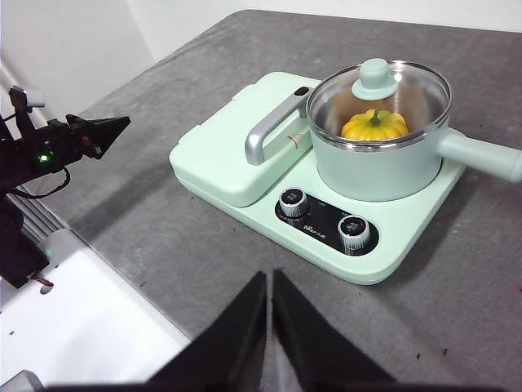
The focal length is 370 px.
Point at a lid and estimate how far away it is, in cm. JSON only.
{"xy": [406, 89], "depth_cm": 44.3}
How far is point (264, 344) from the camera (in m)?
0.113
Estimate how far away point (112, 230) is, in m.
0.584
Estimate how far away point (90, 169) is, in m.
0.715
